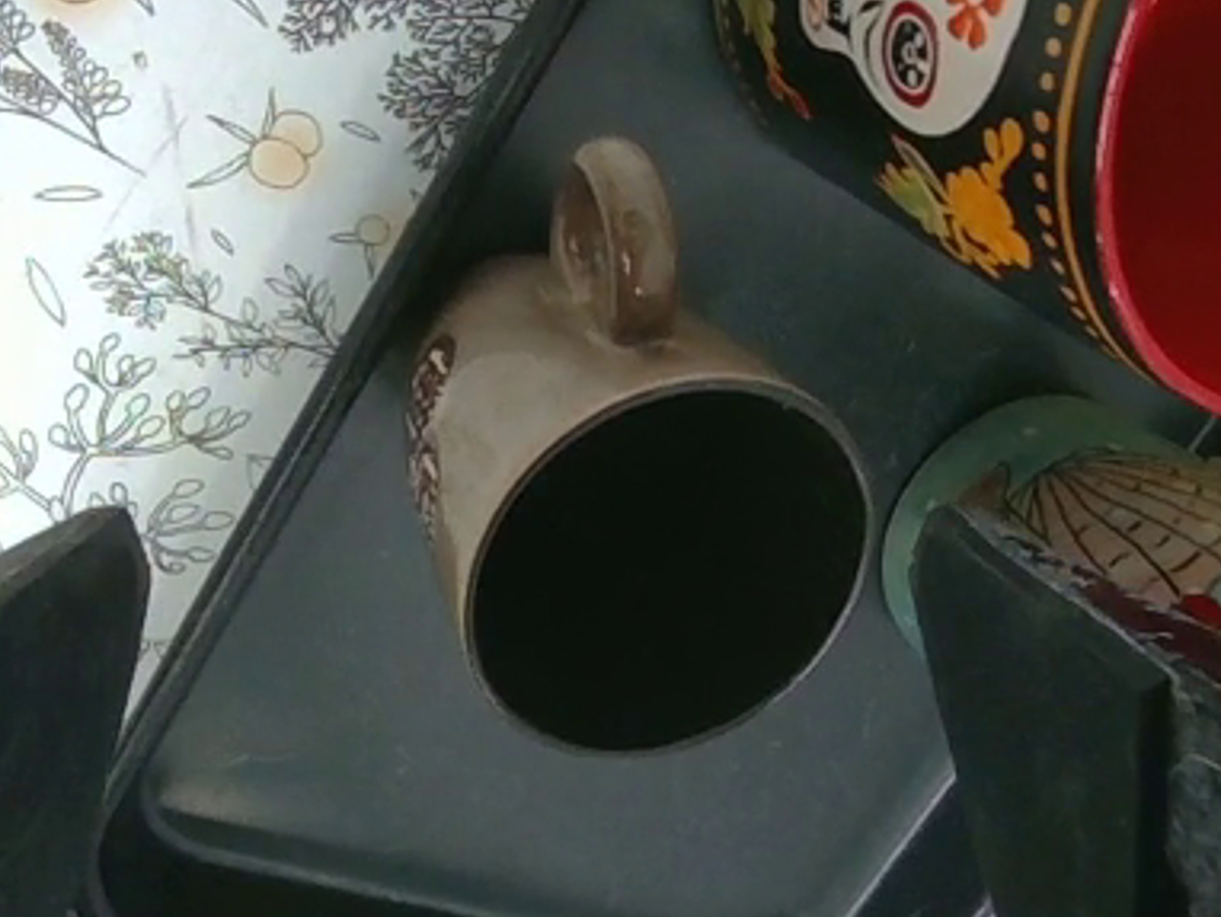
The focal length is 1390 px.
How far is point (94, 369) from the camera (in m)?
0.257
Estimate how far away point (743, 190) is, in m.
0.284
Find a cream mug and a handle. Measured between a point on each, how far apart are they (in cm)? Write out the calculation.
Cream mug: at (1193, 531), depth: about 26.9 cm
Handle: at (618, 254), depth: about 19.8 cm
Offset in the image plane: about 12.7 cm
Depth offset = 26.9 - 19.8 = 7.1 cm
Total distance = sqrt(offset in the image plane^2 + depth offset^2) = sqrt(12.7^2 + 7.1^2) = 14.5 cm
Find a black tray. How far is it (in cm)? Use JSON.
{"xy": [695, 905], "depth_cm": 37.4}
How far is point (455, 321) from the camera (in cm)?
24.4
